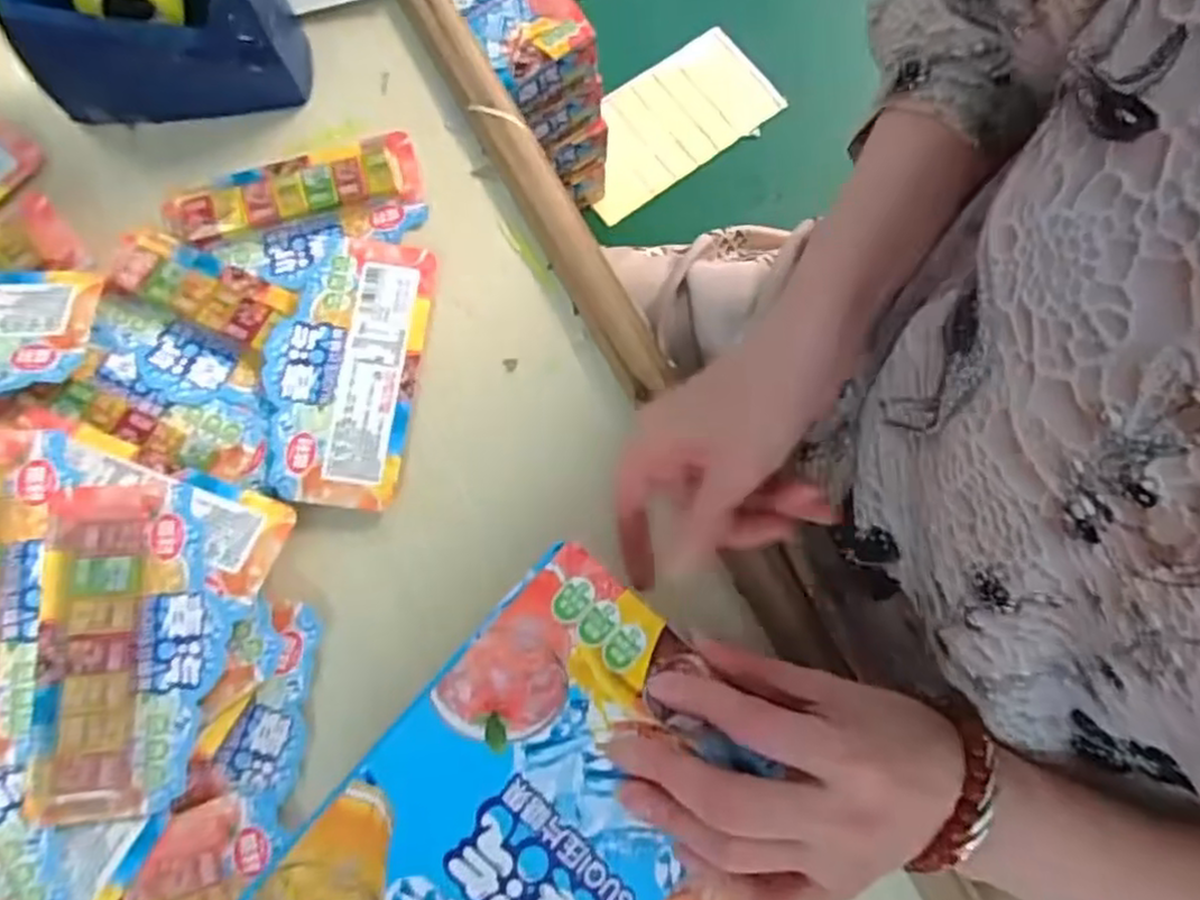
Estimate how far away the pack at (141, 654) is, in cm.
35.7
